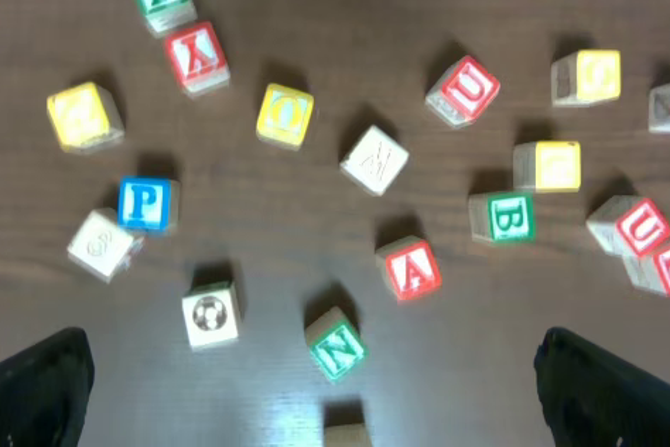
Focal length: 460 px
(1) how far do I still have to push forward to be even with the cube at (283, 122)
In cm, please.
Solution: To be level with the cube at (283, 122), the gripper must still advance 20.3 centimeters.
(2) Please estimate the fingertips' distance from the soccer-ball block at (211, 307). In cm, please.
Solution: Measured from the fingertips, the soccer-ball block at (211, 307) is 19.8 centimeters away.
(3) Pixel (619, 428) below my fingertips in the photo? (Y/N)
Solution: Y.
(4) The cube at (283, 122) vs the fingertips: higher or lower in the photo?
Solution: In the photo, the cube at (283, 122) appears higher than the fingertips.
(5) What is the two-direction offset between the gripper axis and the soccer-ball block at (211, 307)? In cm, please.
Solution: The sideways and vertical offset from the gripper's axis to the soccer-ball block at (211, 307) is 6.0 centimeters left and 11.4 centimeters down.
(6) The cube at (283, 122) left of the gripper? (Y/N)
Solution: Y
